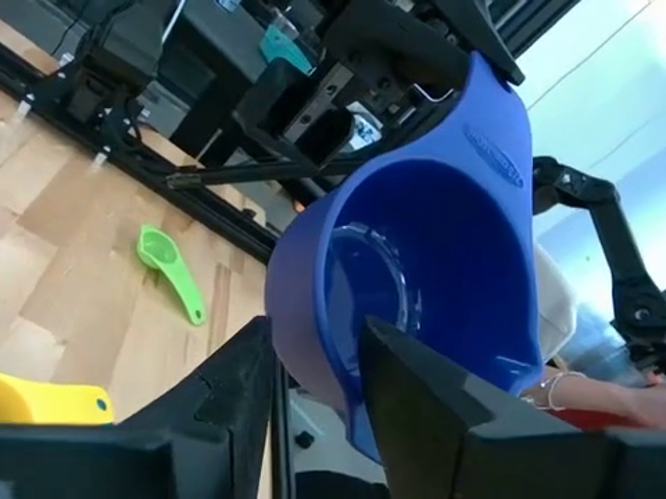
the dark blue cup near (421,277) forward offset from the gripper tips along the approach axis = 48 millimetres
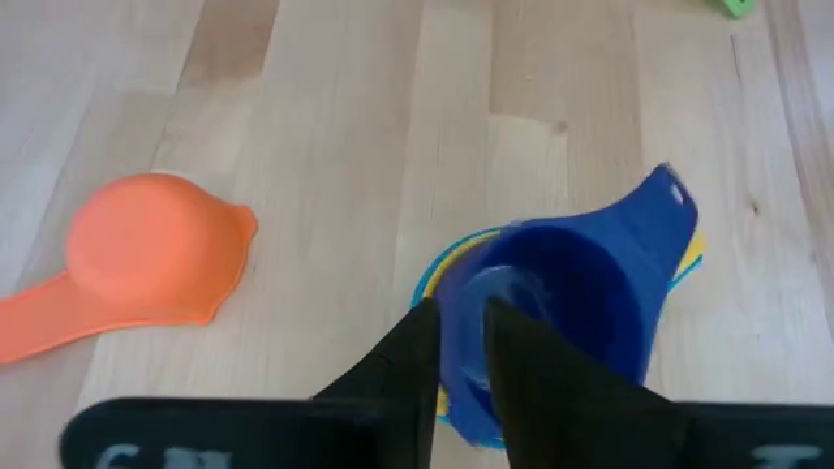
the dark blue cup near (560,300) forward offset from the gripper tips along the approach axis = 66 millimetres
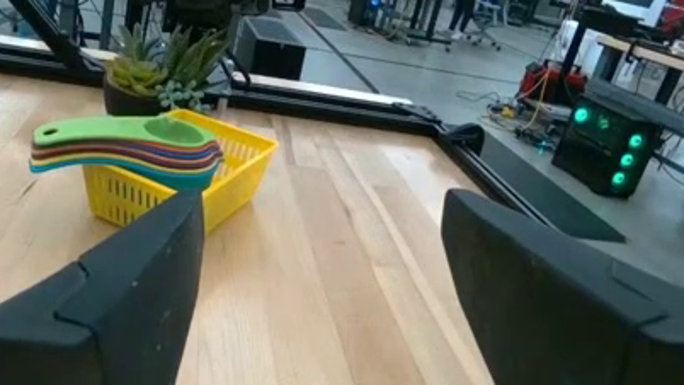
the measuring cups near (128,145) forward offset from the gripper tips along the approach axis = 278 millimetres
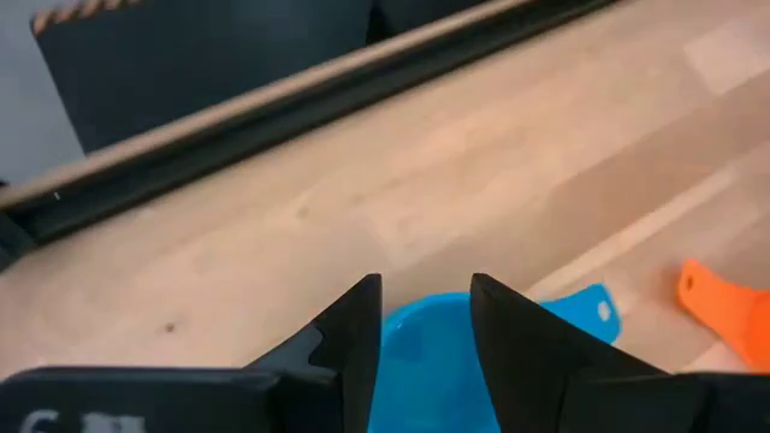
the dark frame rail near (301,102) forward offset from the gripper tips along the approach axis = 133 millimetres
